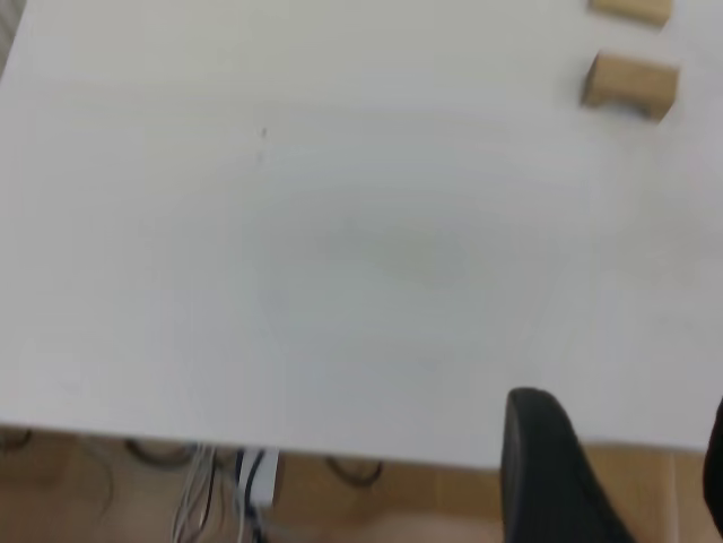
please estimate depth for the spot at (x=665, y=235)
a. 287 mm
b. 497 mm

b.

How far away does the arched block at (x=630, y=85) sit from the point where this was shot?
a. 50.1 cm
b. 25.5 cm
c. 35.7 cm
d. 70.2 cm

a.

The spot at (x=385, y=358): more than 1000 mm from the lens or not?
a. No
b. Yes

a.

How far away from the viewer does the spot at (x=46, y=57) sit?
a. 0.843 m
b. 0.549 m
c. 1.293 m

b.

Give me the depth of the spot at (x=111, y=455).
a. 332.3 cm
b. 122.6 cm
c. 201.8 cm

b.

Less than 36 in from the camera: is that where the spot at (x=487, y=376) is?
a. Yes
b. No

a.

